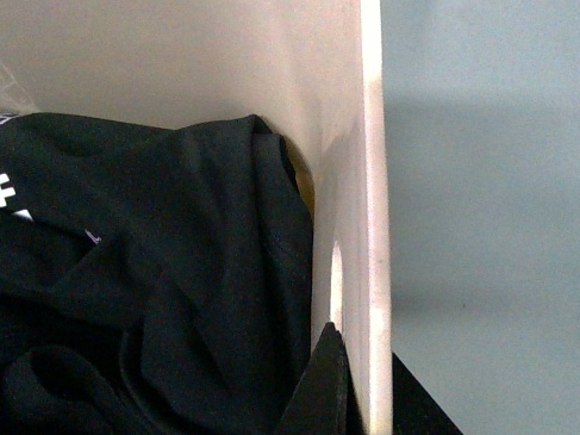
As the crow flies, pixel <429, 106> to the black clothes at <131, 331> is 27.4 centimeters.
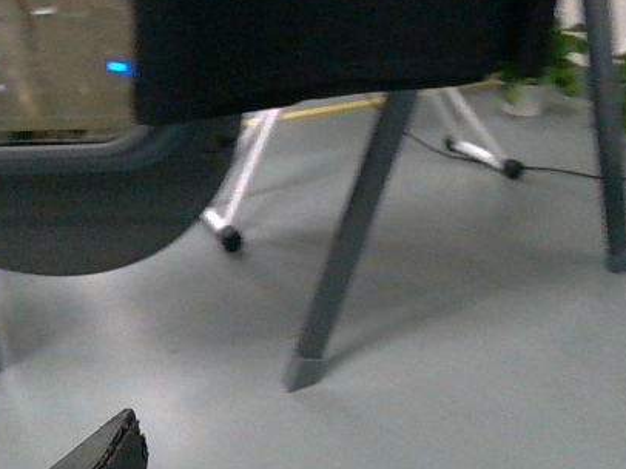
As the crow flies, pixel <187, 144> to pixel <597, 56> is 64.7 centimeters.
